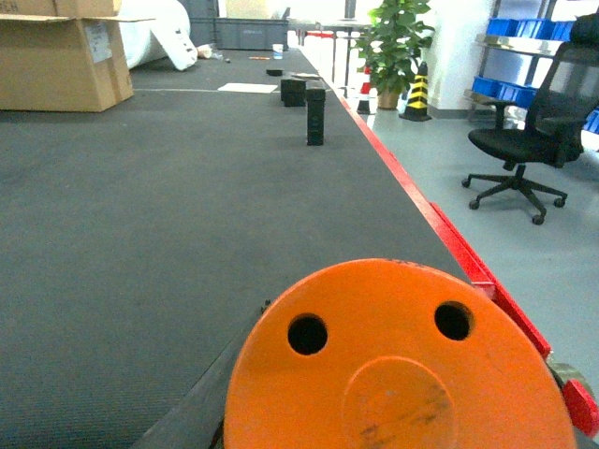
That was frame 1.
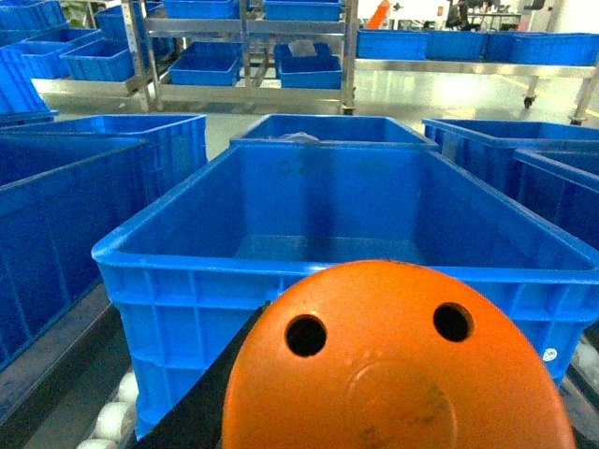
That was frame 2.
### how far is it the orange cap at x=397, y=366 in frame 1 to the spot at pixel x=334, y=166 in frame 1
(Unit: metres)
0.76m

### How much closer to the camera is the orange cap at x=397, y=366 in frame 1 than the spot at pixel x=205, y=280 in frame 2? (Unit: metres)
0.14m

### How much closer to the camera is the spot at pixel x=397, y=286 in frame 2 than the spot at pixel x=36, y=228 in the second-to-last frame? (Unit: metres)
0.48m

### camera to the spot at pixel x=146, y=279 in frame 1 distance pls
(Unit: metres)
0.46m

